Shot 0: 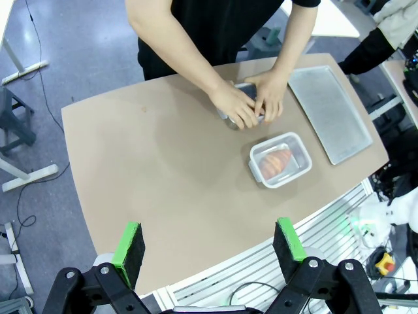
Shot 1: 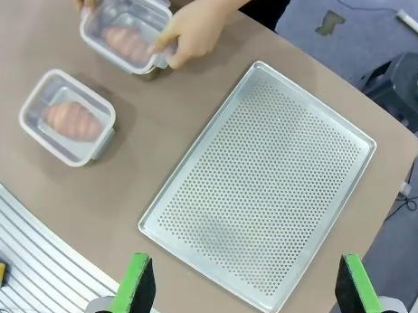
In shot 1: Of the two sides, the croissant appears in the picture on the left.
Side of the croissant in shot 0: right.
